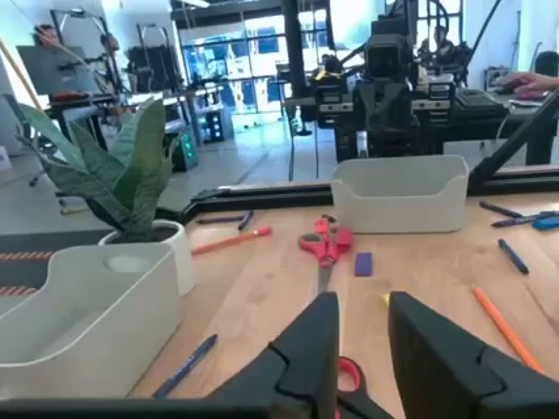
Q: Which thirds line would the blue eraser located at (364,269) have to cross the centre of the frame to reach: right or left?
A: Left
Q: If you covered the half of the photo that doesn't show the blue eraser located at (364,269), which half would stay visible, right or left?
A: Right
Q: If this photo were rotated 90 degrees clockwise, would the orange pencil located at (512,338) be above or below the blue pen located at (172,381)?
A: Below
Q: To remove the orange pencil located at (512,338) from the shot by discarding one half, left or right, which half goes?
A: Right
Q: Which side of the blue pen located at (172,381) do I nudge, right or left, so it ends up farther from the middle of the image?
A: Right
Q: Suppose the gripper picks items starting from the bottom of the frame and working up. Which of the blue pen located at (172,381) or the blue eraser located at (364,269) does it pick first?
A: The blue pen
